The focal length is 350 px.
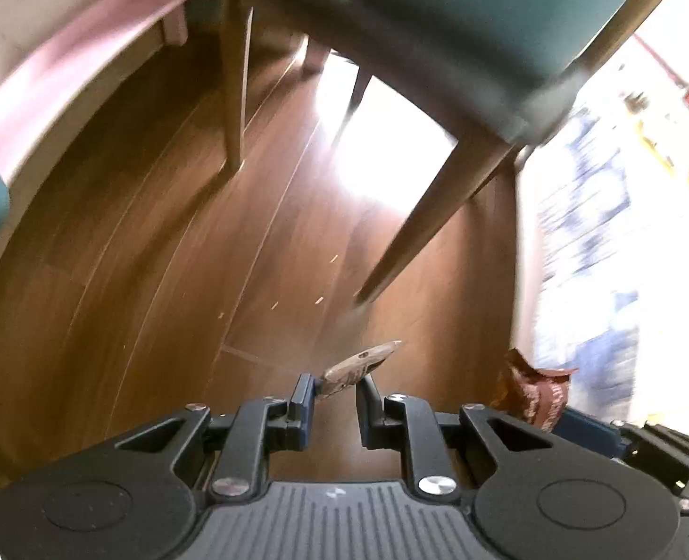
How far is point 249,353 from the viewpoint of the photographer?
1.783ft

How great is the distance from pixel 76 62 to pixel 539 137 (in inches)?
27.02

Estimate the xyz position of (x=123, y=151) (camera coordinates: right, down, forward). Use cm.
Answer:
(-47.1, -28.3, 61.5)

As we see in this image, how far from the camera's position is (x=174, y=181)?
614 millimetres

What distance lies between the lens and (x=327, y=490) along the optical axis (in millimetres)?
55

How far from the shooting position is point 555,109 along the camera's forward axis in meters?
0.234

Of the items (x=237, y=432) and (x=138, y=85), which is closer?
(x=237, y=432)

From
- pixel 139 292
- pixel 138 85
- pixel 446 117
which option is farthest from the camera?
pixel 138 85

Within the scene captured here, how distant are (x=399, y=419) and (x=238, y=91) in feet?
1.853

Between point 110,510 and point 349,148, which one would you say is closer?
point 110,510

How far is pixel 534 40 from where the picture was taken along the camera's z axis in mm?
188

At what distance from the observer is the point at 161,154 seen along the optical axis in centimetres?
62.9

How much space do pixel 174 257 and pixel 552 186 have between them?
2.043 ft

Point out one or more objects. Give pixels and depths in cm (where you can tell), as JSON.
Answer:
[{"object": "blurred blue-white fabric", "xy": [588, 248], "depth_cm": 34.5}, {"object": "wooden floor", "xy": [159, 248], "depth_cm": 56.6}, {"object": "teal seat", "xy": [456, 36], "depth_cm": 21.5}, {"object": "long silver stick wrapper", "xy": [360, 363]}]

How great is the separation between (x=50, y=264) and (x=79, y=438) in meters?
0.331

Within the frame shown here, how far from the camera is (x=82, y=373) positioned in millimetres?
464

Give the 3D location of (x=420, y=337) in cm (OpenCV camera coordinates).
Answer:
(13.6, 10.1, 61.7)

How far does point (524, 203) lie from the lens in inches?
20.90
